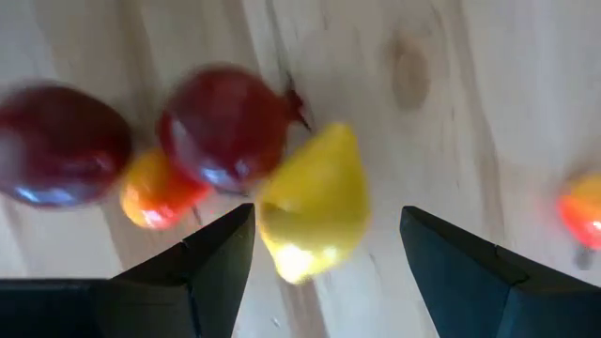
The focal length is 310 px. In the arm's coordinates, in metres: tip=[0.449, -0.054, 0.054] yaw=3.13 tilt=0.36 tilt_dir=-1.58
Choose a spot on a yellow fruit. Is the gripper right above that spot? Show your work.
Yellow fruit: at (312, 211)
Spot straight below the gripper: (330, 224)
Error right in the picture ≈ -0.007 m
Error up in the picture ≈ 0.005 m
Picture right, in the arm's axes = (cos(yaw), sin(yaw)) = (cos(3.13), sin(3.13)) = (-1.000, 0.012)
Picture up, in the arm's axes = (-sin(yaw), cos(yaw)) = (-0.012, -1.000)
Move = error right * picture right + error up * picture up = -0.007 * (-1.000, 0.012) + 0.005 * (-0.012, -1.000) = (0.007, -0.005) m
Target = tip + move = (0.449, -0.054) + (0.007, -0.005) = (0.456, -0.059) m
Distance to move = sqrt(0.007^2 + (-0.005)^2) = 0.009 m
Lined up (within 0.02 m)? 0.009 < 0.02, so yes
